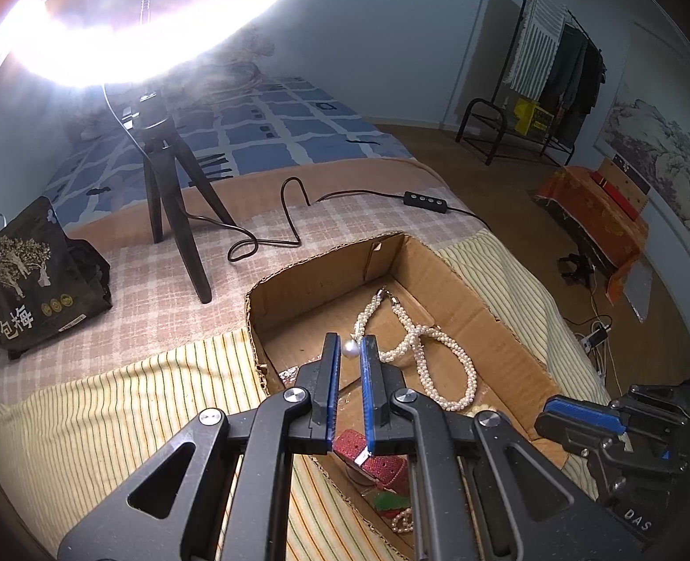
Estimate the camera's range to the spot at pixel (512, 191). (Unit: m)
1.306 meters.
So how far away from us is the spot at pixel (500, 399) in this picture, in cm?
21.3 centimeters.
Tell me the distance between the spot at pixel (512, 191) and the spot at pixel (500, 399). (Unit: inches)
59.3 inches.
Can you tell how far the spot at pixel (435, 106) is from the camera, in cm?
162.2 centimeters.
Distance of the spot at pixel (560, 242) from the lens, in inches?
42.1 inches.
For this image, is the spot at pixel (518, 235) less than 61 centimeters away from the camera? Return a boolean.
False
